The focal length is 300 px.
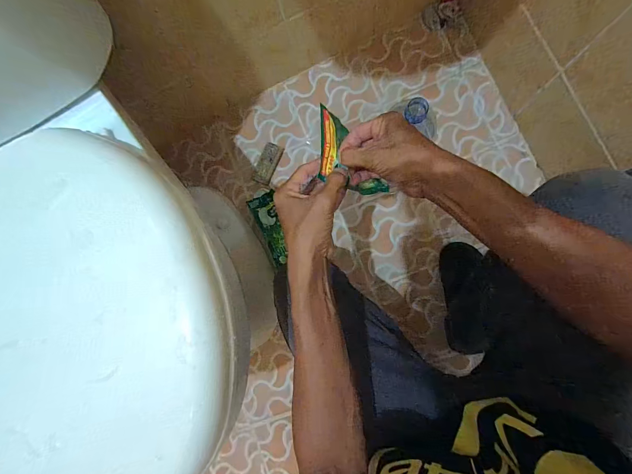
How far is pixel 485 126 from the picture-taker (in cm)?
70.2

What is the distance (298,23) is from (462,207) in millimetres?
582

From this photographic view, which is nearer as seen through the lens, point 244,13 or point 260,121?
point 244,13

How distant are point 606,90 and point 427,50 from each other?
393mm

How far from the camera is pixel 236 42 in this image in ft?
2.040

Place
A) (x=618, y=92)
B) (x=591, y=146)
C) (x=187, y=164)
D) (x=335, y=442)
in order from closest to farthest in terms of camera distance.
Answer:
1. (x=335, y=442)
2. (x=618, y=92)
3. (x=591, y=146)
4. (x=187, y=164)

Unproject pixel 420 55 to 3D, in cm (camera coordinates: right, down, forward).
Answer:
(25.6, -44.7, 73.7)

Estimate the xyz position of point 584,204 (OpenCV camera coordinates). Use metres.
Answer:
(0.269, -0.033, 0.300)

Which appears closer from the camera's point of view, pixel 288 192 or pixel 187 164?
pixel 288 192

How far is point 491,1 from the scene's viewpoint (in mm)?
612

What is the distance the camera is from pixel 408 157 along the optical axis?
0.291m

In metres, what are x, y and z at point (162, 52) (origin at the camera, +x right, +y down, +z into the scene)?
(-0.291, -0.349, 0.566)

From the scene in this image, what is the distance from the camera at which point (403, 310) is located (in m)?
0.696

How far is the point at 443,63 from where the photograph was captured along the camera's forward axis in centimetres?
72.8

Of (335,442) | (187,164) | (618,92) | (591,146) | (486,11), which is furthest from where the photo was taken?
(187,164)

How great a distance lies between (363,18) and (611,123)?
0.531 metres

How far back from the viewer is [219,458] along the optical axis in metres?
0.732

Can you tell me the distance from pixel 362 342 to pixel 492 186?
298mm

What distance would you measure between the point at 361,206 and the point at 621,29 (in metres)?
0.491

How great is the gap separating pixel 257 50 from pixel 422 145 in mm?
536

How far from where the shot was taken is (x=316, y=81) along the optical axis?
2.500 feet

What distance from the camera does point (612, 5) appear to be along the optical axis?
0.417 metres

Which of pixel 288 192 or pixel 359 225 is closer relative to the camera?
pixel 288 192
